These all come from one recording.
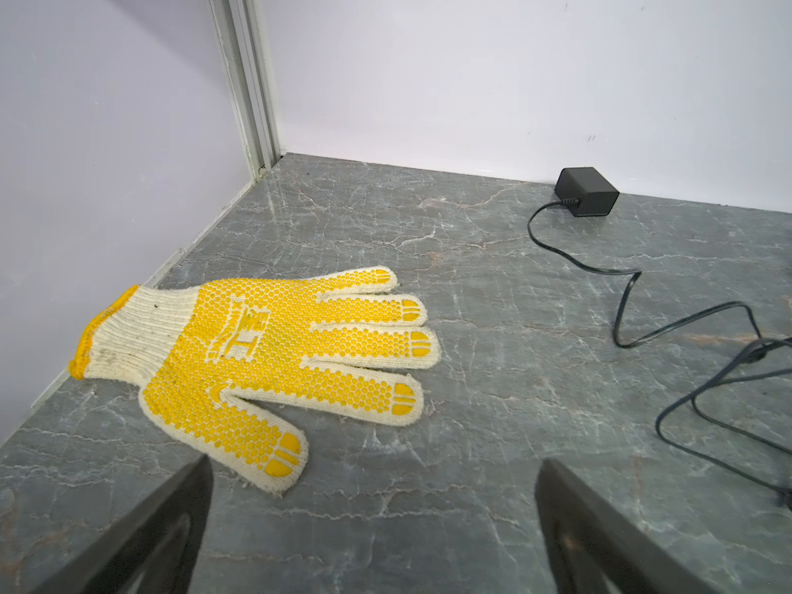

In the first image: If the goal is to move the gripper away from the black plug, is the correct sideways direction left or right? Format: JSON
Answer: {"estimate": "left"}
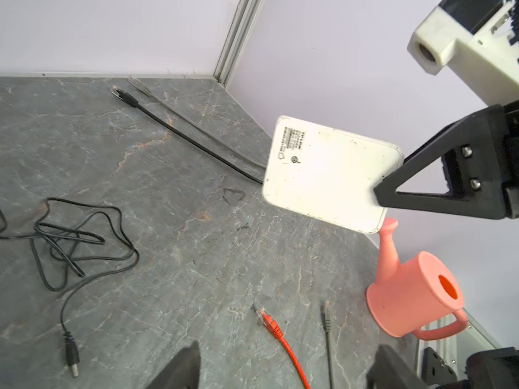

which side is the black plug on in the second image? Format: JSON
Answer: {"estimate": "left"}
